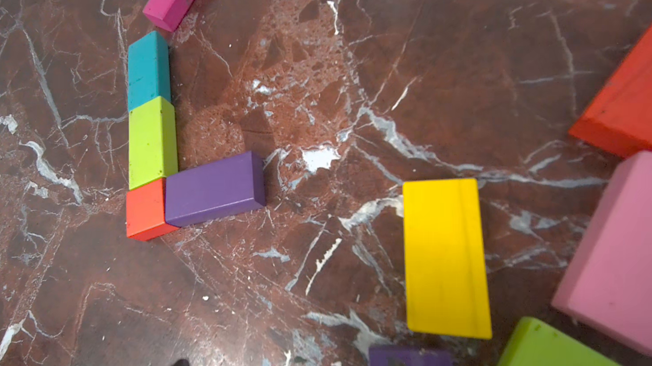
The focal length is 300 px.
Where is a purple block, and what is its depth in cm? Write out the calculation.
Pixel: (219, 189)
Edge pixels: (207, 164), (221, 217)
Size in pixels = √((221 - 207)² + (217 - 164)²) = 55 px
Real size ≈ 3.1 cm
Depth = focal length × real size / size in pixels = 300 × 3.1 / 55 = 16.9 cm
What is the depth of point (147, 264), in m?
0.197
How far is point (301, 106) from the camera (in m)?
0.184
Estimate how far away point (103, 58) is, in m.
0.277
